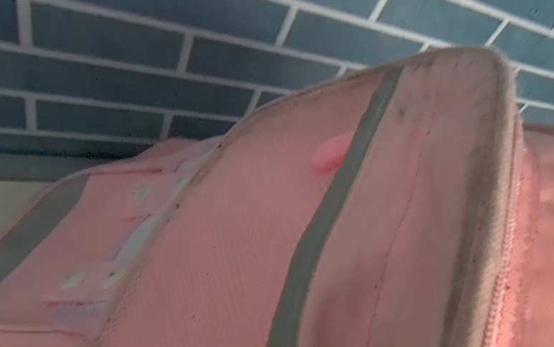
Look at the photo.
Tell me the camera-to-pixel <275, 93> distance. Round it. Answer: 47 centimeters
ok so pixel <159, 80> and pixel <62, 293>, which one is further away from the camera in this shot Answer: pixel <159, 80>
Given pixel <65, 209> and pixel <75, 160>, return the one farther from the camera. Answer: pixel <75, 160>
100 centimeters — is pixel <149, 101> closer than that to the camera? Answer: yes
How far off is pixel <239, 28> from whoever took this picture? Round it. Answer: 41 centimeters
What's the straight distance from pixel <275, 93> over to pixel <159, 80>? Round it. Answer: 9 centimeters
